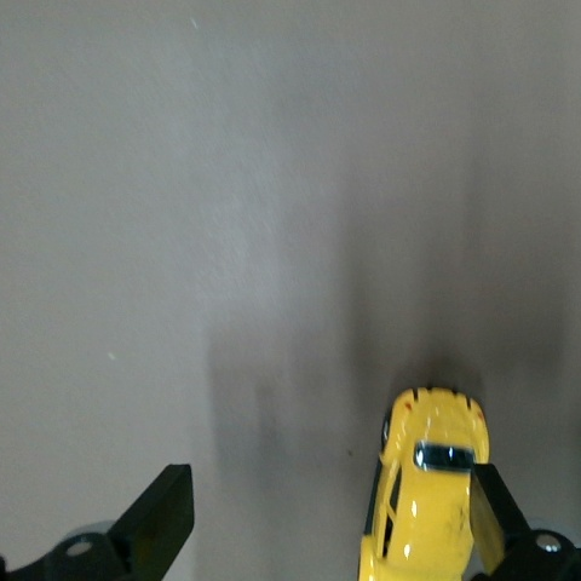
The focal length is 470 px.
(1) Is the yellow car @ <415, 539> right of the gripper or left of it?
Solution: right
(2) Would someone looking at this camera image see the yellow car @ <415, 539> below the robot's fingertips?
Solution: yes
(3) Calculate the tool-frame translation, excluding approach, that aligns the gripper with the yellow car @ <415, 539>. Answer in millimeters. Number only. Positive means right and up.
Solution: (31, -32)
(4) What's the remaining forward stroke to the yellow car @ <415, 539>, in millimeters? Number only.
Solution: 12
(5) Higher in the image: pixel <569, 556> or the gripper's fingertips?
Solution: the gripper's fingertips
